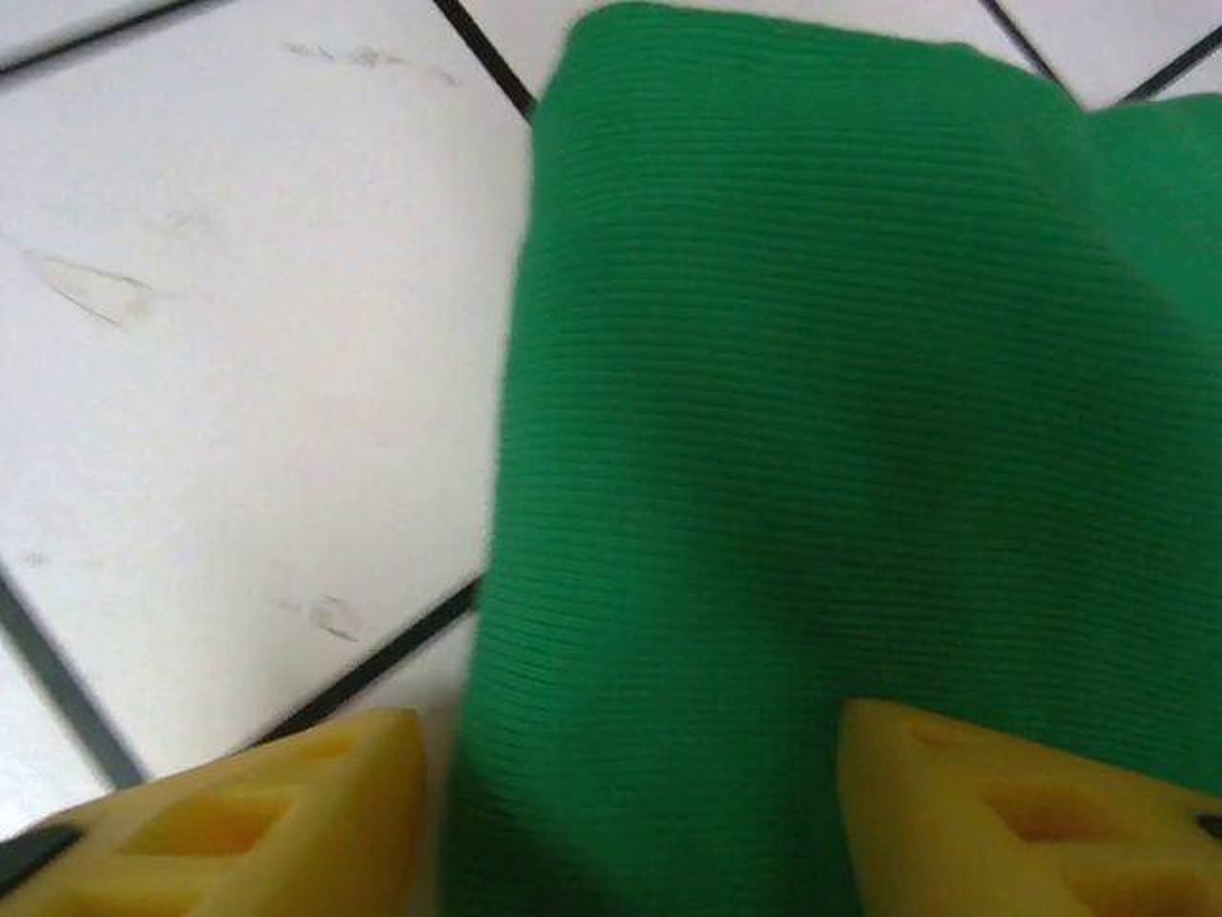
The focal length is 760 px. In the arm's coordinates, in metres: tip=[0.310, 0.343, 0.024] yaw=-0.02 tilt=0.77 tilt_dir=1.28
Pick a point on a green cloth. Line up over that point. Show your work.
Green cloth: at (802, 423)
Where the gripper would land: (627, 745)
Gap right in the picture ≈ 0.018 m
Gap up in the picture ≈ 0.037 m
Picture right, in the arm's axes = (cos(yaw), sin(yaw)) = (cos(-0.02), sin(-0.02)) = (1.000, -0.020)
Picture up, in the arm's axes = (-sin(yaw), cos(yaw)) = (0.020, 1.000)
Move = gap right * picture right + gap up * picture up = 0.018 * (1.000, -0.020) + 0.037 * (0.020, 1.000) = (0.019, 0.037) m
Goal = tip + move = (0.310, 0.343) + (0.019, 0.037) = (0.329, 0.380) m
Length of the move = sqrt(0.019^2 + 0.037^2) = 0.042 m
Lined up before the move (within 0.02 m)? 0.042 >= 0.02, so no
